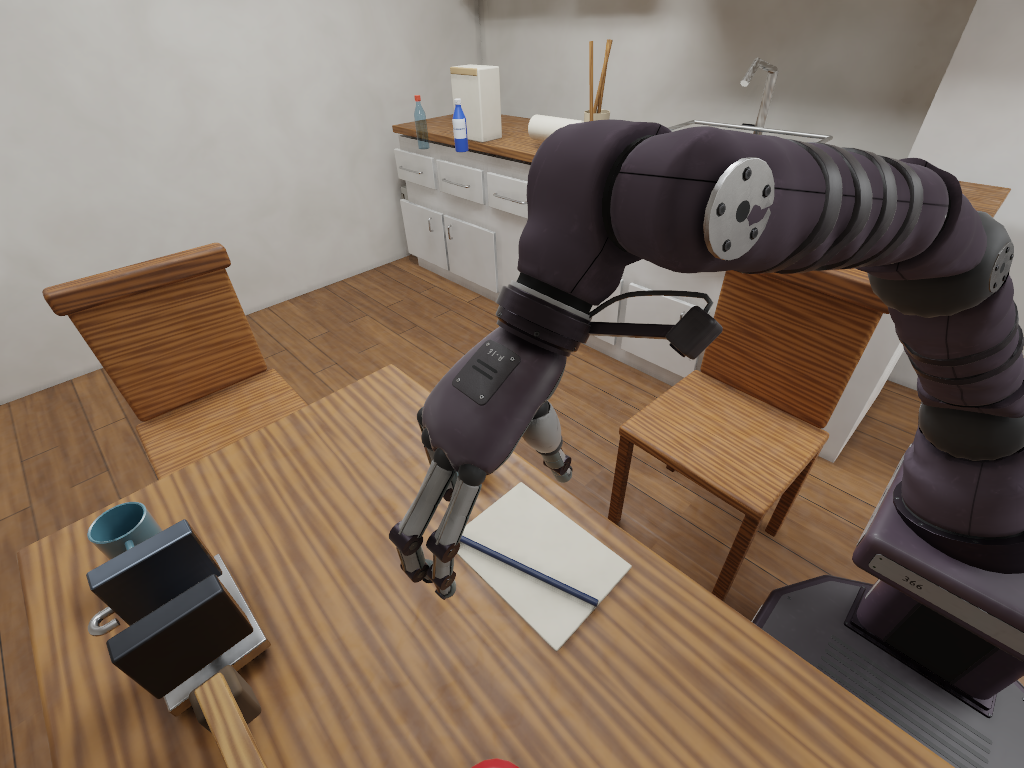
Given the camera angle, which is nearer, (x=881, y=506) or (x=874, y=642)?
(x=881, y=506)

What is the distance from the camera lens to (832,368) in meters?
1.287

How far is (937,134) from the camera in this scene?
1804 mm

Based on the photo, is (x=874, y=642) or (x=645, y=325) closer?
(x=645, y=325)

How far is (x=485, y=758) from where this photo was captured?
23.70 inches

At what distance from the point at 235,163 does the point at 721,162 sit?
3.088m

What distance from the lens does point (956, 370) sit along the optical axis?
51.1 cm

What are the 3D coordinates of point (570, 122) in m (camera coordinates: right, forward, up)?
(0.263, 2.157, 1.174)

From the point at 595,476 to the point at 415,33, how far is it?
2.933m

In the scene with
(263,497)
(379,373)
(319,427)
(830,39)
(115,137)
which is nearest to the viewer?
(263,497)

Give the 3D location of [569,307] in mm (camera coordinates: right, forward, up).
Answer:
(35, 291, 46)

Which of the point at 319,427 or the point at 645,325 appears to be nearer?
the point at 645,325

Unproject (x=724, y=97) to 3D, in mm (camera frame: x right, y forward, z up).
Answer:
(1065, 2409, 1436)

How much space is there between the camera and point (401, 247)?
141.18 inches

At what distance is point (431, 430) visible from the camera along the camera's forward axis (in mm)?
308

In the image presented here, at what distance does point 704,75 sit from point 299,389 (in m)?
2.576

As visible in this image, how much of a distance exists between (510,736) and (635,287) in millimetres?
1889

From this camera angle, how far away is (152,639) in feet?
1.814

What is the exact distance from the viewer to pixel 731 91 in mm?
2375

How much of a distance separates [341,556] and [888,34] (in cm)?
267.0

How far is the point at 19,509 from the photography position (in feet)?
6.056

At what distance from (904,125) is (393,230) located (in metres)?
2.894

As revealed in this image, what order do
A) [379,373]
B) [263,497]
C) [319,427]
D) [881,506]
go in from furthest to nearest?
1. [379,373]
2. [319,427]
3. [263,497]
4. [881,506]
